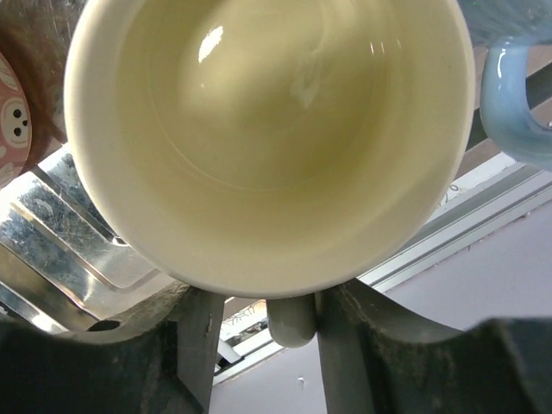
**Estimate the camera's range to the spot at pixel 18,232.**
7.3 in

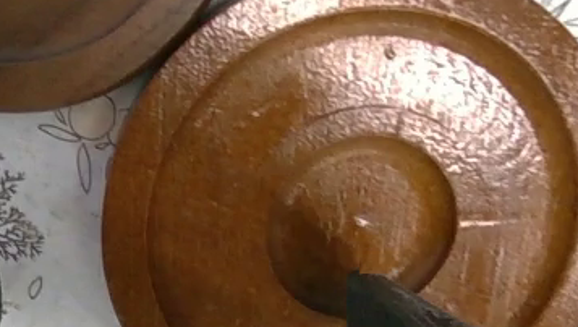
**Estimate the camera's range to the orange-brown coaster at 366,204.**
5.9 in

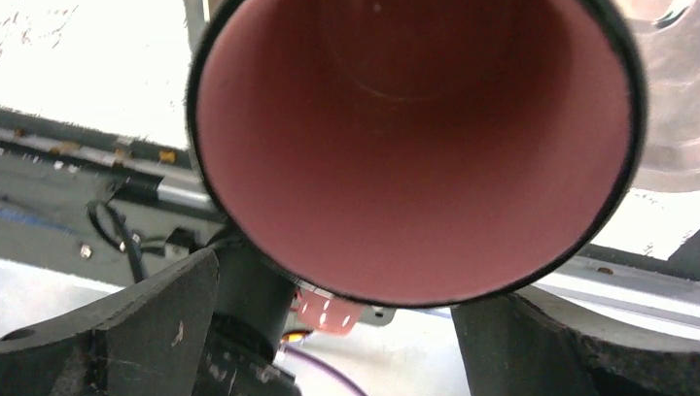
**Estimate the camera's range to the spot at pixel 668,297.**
10.3 in

